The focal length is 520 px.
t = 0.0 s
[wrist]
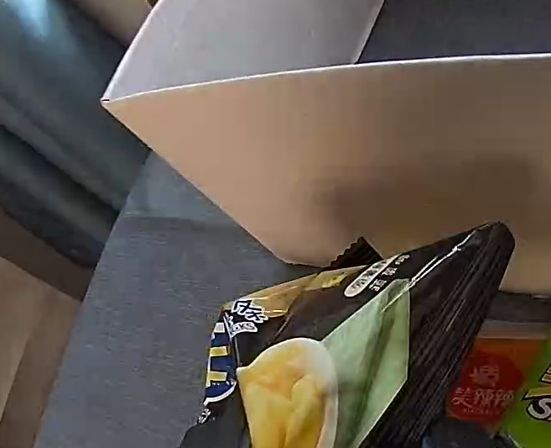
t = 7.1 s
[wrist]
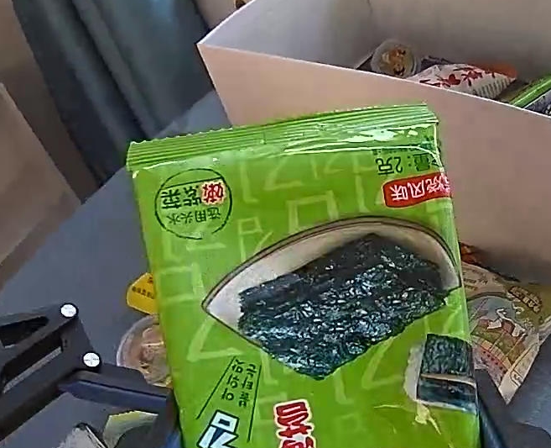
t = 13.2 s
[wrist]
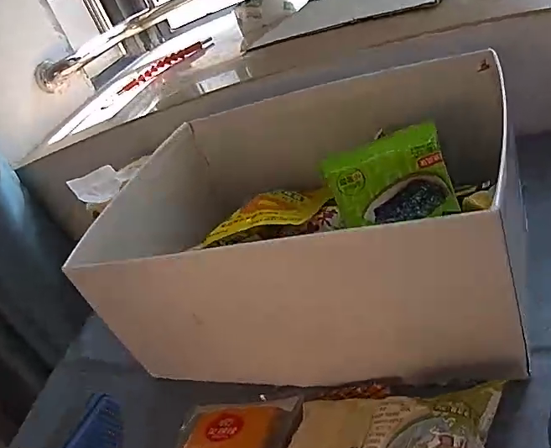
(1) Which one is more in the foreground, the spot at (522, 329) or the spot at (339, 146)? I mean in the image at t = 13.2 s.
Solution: The spot at (522, 329)
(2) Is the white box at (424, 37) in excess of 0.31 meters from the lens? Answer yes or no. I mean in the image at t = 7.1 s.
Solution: Yes
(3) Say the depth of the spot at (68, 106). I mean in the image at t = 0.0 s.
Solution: Approx. 0.572 meters
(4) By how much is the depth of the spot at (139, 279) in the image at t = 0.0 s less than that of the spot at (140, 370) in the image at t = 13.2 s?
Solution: 0.116 meters
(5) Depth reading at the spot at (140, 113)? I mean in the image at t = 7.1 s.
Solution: Approx. 0.872 meters
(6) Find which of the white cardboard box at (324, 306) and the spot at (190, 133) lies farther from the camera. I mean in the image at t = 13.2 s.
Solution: The spot at (190, 133)
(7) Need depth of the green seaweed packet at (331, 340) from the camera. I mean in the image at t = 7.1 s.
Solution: Approx. 0.097 meters
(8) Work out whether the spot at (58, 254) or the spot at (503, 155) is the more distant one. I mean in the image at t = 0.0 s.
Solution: The spot at (58, 254)
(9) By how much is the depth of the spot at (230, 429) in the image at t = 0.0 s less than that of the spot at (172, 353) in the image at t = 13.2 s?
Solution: 0.262 meters
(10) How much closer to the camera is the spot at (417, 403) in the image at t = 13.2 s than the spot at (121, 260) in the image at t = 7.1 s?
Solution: 0.172 meters
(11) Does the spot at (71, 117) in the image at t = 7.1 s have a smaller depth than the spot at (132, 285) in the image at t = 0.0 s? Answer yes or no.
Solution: No
